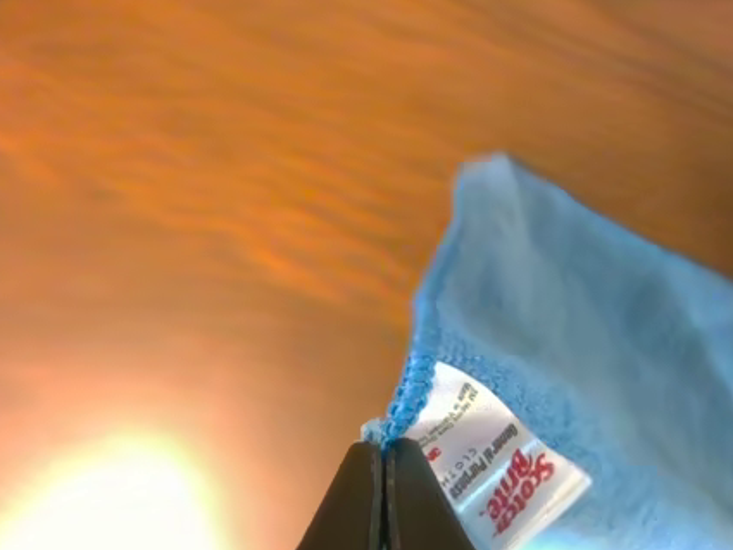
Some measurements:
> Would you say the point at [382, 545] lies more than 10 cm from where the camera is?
No
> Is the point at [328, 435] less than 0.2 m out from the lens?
No
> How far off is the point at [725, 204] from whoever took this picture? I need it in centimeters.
31.6 cm
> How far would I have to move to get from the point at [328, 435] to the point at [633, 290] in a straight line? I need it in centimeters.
17.9 cm
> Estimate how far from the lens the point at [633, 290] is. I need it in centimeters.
29.3 cm
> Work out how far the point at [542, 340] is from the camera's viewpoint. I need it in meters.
0.273 m
